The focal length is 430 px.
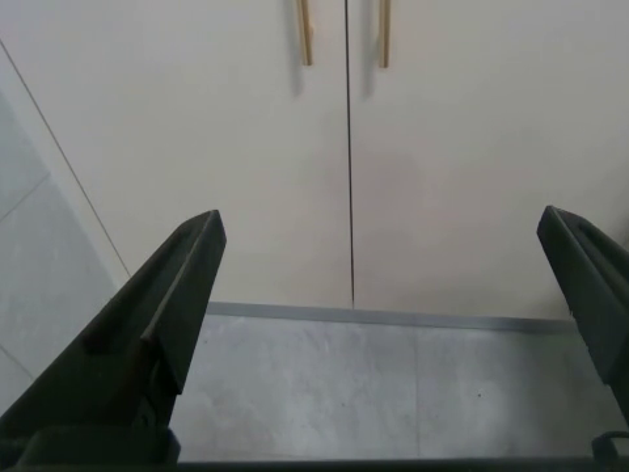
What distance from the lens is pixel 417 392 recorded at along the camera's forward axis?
2.447 ft

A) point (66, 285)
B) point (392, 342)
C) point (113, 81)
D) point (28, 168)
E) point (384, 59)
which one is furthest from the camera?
point (392, 342)

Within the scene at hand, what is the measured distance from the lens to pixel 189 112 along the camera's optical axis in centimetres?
54.5

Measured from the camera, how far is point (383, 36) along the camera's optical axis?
0.43 m

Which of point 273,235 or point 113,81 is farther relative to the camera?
point 273,235

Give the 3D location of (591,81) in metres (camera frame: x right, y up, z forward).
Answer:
(0.312, 0.174, 0.446)

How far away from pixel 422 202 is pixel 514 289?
0.25m

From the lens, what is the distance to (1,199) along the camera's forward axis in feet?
1.89

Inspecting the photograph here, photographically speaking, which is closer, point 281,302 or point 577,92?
point 577,92

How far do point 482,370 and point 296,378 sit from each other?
0.35 m

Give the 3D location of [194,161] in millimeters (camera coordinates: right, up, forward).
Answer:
(-162, 101, 595)

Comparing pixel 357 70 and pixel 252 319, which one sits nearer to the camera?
pixel 357 70

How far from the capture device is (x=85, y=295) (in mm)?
728

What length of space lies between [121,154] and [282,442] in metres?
0.52

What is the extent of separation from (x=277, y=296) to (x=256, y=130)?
1.071ft

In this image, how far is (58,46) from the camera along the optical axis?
1.683ft

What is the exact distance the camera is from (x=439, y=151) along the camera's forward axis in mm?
533

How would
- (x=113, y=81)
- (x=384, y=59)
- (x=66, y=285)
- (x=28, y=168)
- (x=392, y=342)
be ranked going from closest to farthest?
(x=384, y=59) → (x=113, y=81) → (x=28, y=168) → (x=66, y=285) → (x=392, y=342)

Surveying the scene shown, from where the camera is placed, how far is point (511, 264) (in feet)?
2.12

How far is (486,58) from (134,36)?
1.288ft

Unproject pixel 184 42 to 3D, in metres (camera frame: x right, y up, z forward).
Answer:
(-0.145, 0.216, 0.487)

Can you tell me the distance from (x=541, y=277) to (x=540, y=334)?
21.3 cm

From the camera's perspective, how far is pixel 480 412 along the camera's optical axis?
2.324 feet
